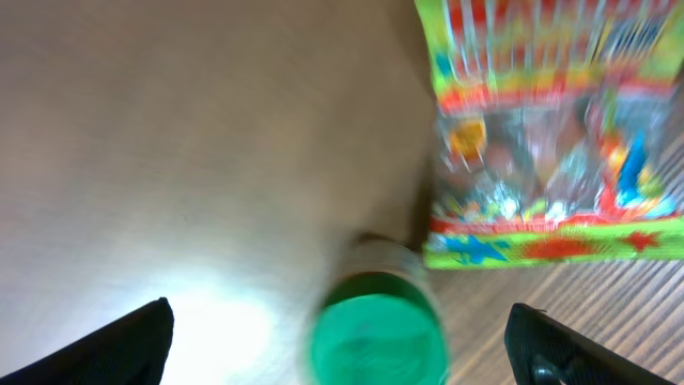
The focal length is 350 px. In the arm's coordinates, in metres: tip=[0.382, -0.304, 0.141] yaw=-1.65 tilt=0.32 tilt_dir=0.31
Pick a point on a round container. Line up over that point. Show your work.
Round container: at (378, 343)
Going straight down, the gripper lands at: (366, 215)
Offset right in the picture ≈ 0.011 m
Offset up in the picture ≈ -0.039 m
Picture right, in the arm's axes = (cos(yaw), sin(yaw)) = (cos(-1.65), sin(-1.65)) = (-0.079, -0.997)
Picture up, in the arm's axes = (-sin(yaw), cos(yaw)) = (0.997, -0.079)
Move = offset right · picture right + offset up · picture up = 0.011 · (-0.079, -0.997) + (-0.039) · (0.997, -0.079) = (-0.040, -0.008) m
New position = tip + move = (0.382, -0.304) + (-0.040, -0.008) = (0.342, -0.312) m
Length of the move = √((-0.040)² + (-0.008)²) = 0.041 m
Lined up already (within 0.02 m)? 0.041 ≥ 0.02, so no
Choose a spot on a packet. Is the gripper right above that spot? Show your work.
Packet: at (554, 70)
Going straight down, the gripper lands at: (366, 215)
Offset right in the picture ≈ 0.100 m
Offset up in the picture ≈ 0.087 m
Picture right, in the arm's axes = (cos(yaw), sin(yaw)) = (cos(-1.65), sin(-1.65)) = (-0.079, -0.997)
Picture up, in the arm's axes = (-sin(yaw), cos(yaw)) = (0.997, -0.079)
Move = offset right · picture right + offset up · picture up = 0.100 · (-0.079, -0.997) + 0.087 · (0.997, -0.079) = (0.079, -0.107) m
New position = tip + move = (0.382, -0.304) + (0.079, -0.107) = (0.461, -0.411) m
Length of the move = √(0.079² + (-0.107)²) = 0.133 m
Lined up (within 0.02 m)? 0.133 ≥ 0.02, so no
